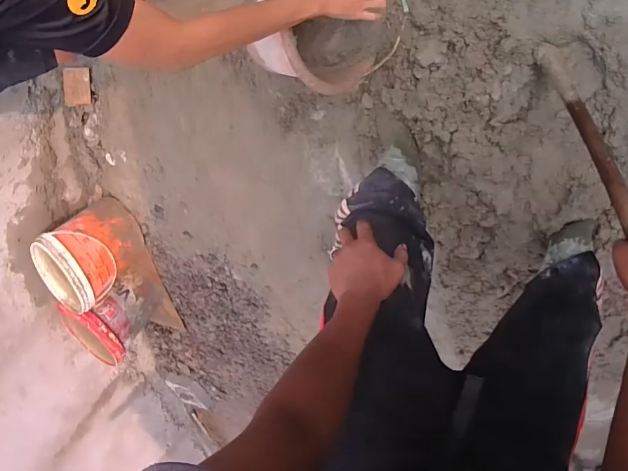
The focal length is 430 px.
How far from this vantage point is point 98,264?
131.6cm

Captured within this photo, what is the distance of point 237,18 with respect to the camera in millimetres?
567

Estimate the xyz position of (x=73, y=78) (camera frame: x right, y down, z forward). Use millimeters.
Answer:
(-809, -484, 1201)

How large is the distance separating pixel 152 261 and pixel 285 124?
852 millimetres

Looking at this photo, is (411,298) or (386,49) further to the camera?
(386,49)

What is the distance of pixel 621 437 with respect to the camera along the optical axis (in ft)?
1.051

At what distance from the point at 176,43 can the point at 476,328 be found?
1.039 m

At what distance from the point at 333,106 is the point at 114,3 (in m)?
0.638

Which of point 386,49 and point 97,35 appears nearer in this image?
point 97,35

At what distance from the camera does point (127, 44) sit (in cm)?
48.4

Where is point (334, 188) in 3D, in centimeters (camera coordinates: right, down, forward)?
(5.3, -12.1, 109.9)

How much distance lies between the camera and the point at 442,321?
1.188 meters

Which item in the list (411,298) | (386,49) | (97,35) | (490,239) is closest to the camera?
(97,35)

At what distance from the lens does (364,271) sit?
0.573m

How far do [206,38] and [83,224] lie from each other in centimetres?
101.8

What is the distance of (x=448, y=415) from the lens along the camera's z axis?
1.622 ft

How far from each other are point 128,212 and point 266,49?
3.024ft

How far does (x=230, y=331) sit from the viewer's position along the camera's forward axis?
1.677 metres

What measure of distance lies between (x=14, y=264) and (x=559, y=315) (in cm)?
155.3

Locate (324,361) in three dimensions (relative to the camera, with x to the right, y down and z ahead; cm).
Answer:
(0.8, 13.0, 43.3)

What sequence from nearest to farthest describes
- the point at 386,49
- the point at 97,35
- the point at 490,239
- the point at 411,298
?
the point at 97,35, the point at 411,298, the point at 386,49, the point at 490,239

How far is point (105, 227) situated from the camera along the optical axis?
1.348 meters

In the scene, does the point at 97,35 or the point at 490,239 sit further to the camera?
the point at 490,239
